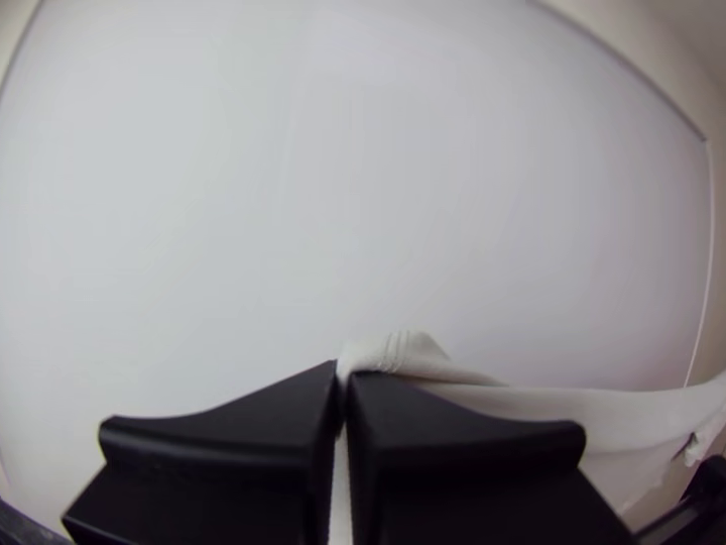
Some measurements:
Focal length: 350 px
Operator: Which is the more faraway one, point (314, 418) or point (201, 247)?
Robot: point (201, 247)
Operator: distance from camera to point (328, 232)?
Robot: 43.0 centimetres
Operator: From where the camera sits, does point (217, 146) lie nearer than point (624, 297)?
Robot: yes
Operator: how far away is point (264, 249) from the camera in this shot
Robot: 41.7 centimetres
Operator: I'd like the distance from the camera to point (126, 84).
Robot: 36.2 centimetres
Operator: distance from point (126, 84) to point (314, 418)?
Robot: 54.1 centimetres
